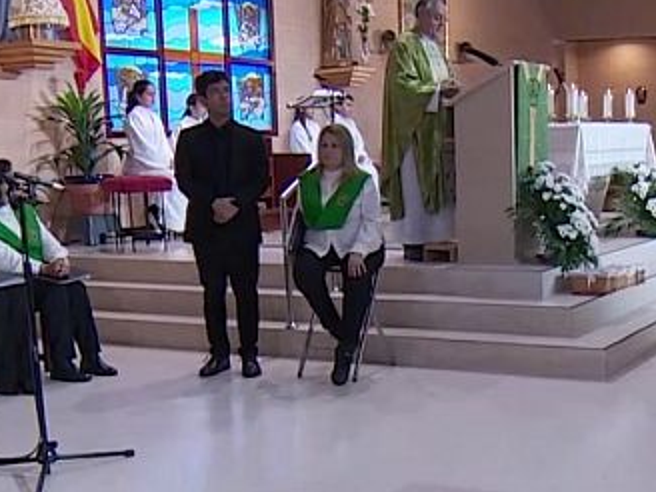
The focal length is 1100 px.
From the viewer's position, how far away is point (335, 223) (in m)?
5.62

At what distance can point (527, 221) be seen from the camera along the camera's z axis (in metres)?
6.54

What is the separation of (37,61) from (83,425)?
12.8 feet

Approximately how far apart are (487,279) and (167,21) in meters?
4.57

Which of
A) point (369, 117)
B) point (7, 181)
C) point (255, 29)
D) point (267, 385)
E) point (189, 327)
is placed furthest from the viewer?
point (369, 117)

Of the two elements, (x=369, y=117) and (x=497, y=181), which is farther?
(x=369, y=117)

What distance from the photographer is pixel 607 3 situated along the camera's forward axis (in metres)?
17.0

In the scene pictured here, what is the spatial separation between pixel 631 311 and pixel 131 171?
3.85 meters

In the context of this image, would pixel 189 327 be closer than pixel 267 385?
No

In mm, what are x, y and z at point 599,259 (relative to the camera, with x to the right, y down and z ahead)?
(1554, 71, 6674)

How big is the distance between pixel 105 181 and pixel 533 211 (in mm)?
3194

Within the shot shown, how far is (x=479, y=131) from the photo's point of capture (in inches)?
255

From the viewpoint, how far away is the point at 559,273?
21.0 feet

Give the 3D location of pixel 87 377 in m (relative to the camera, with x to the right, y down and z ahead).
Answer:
(-1.26, 0.69, 5.66)

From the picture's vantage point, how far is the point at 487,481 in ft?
13.1

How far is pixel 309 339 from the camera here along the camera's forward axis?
5789mm

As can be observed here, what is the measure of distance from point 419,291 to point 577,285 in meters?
0.87

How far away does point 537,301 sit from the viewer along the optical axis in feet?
20.2

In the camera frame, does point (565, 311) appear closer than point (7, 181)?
No

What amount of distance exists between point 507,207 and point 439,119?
654 millimetres

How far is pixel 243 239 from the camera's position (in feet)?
18.4

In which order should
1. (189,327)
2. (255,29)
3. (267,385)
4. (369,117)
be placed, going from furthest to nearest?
(369,117), (255,29), (189,327), (267,385)

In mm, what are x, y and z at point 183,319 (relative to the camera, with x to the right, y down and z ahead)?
(-902, 454, 6795)
